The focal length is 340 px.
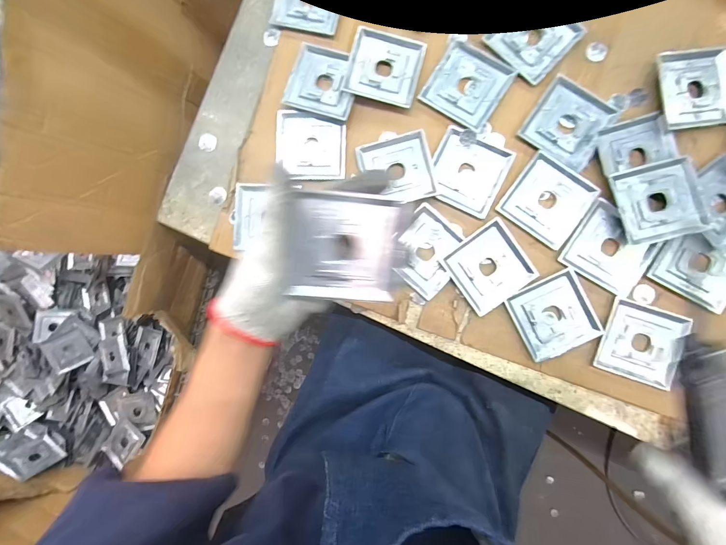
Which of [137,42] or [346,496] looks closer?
[346,496]

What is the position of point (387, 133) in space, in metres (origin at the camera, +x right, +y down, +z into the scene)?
(0.033, -0.182, 0.441)

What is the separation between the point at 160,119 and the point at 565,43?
1.943ft

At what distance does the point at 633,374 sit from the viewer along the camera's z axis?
0.401m

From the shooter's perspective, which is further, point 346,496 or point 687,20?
point 687,20

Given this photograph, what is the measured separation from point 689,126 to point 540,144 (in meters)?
0.172

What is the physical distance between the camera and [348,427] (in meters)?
0.433

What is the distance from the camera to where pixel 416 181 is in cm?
42.9

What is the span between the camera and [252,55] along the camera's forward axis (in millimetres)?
463

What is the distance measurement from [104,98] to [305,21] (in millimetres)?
292

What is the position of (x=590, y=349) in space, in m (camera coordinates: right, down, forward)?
(0.281, 0.094, 0.414)

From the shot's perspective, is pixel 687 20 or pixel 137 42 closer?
pixel 687 20

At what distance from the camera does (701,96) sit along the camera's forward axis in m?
0.405

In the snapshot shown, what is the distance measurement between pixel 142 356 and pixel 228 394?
0.669 metres

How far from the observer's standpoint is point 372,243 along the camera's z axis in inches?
11.14

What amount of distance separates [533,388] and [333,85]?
0.468 metres

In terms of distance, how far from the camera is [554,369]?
16.52 inches

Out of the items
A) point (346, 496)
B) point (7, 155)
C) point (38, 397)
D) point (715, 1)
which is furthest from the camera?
point (38, 397)

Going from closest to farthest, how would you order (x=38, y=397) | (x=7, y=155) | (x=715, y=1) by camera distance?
1. (x=7, y=155)
2. (x=715, y=1)
3. (x=38, y=397)

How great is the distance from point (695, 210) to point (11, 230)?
80.1cm

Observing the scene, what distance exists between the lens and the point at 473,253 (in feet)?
1.387

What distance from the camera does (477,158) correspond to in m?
0.429

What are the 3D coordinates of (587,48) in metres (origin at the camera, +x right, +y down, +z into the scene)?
(0.283, -0.282, 0.423)
